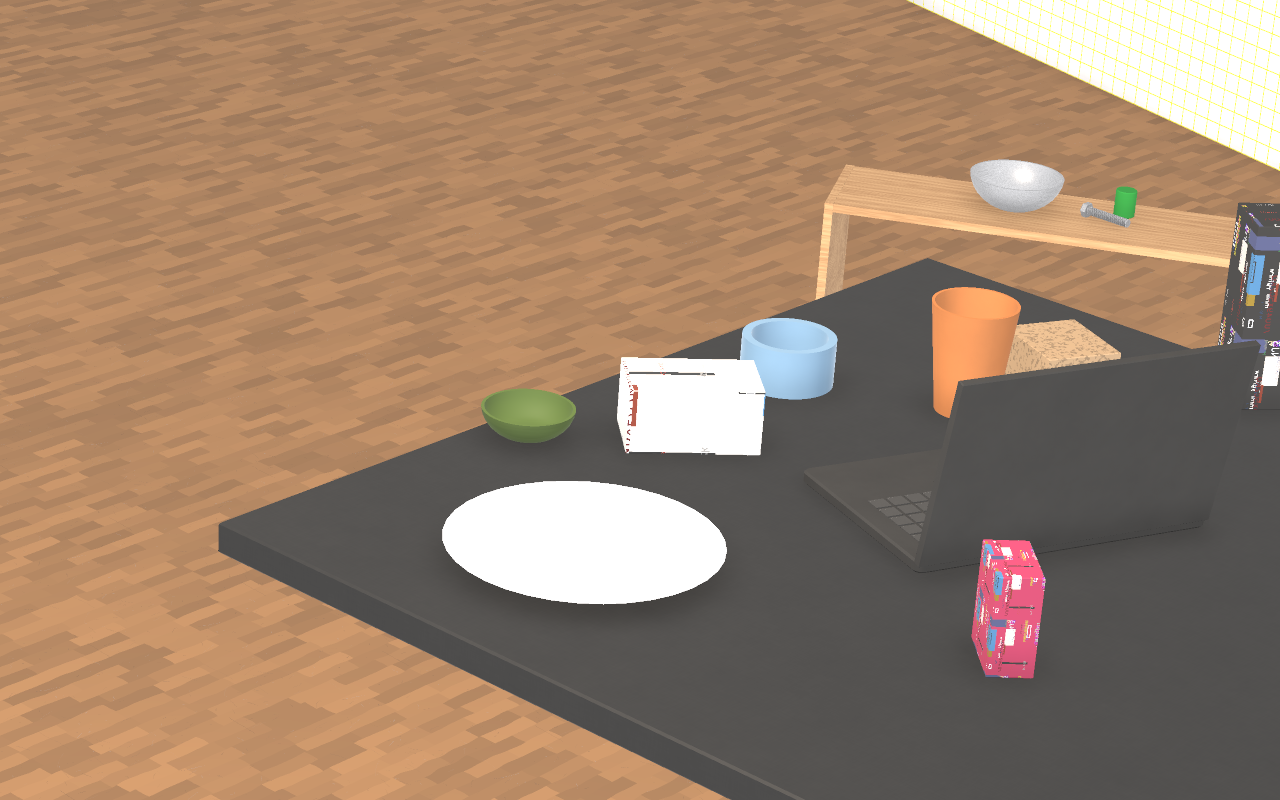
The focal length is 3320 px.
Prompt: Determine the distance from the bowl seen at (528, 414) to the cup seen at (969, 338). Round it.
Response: 0.4 metres

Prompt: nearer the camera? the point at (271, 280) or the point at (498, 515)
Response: the point at (498, 515)

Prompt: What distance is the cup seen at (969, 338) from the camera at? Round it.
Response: 3.2 metres

